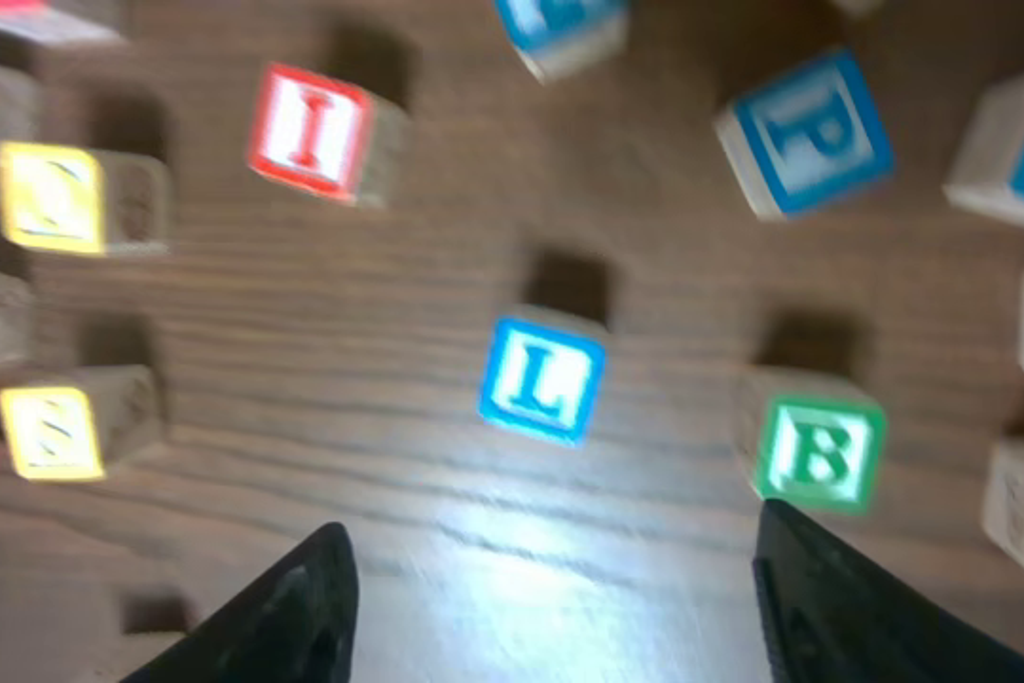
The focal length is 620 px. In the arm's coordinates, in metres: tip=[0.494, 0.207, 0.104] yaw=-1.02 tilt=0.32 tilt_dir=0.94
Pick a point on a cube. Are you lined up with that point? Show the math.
Cube: at (82, 196)
Where the gripper would land: (573, 428)
Gap right in the image ≈ -0.143 m
Gap up in the image ≈ 0.063 m
Image right, in the arm's axes = (cos(yaw), sin(yaw)) = (cos(-1.02), sin(-1.02)) = (0.523, -0.852)
Image up, in the arm's axes = (-sin(yaw), cos(yaw)) = (0.852, 0.523)
Move = gap right × image right + gap up × image up = -0.143 × (0.523, -0.852) + 0.063 × (0.852, 0.523) = (-0.021, 0.155) m
Target = tip + move = (0.494, 0.207) + (-0.021, 0.155) = (0.473, 0.362) m
Distance to move = √((-0.021)² + 0.155²) = 0.156 m
Lined up (within 0.02 m)? 0.156 ≥ 0.02, so no
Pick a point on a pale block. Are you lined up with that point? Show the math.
Pale block: at (82, 414)
Where the gripper would land: (573, 428)
Gap right in the image ≈ -0.153 m
Gap up in the image ≈ -0.003 m
Image right, in the arm's axes = (cos(yaw), sin(yaw)) = (cos(-1.02), sin(-1.02)) = (0.523, -0.852)
Image up, in the arm's axes = (-sin(yaw), cos(yaw)) = (0.852, 0.523)
Move = gap right × image right + gap up × image up = -0.153 × (0.523, -0.852) + (-0.003) × (0.852, 0.523) = (-0.083, 0.129) m
Target = tip + move = (0.494, 0.207) + (-0.083, 0.129) = (0.411, 0.336) m
Distance to move = √((-0.083)² + 0.129²) = 0.153 m
Lined up (within 0.02 m)? 0.153 ≥ 0.02, so no
